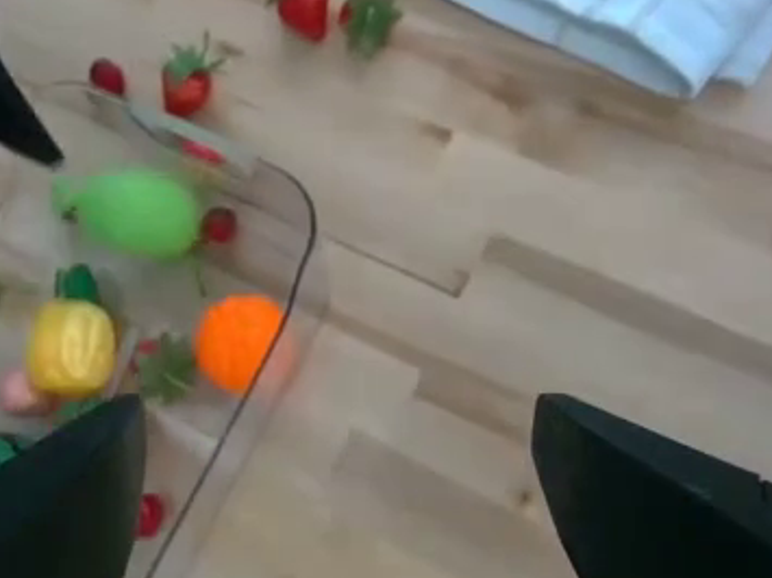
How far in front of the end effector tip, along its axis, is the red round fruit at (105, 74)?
37.2 centimeters

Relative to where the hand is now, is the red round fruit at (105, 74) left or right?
Left

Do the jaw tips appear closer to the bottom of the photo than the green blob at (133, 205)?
Yes

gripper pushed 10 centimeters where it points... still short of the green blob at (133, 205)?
Yes

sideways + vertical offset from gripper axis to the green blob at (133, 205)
Left: 9.2 centimeters / down: 2.4 centimeters

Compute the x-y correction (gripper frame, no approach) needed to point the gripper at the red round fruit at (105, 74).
Left: 12.9 centimeters / up: 3.5 centimeters

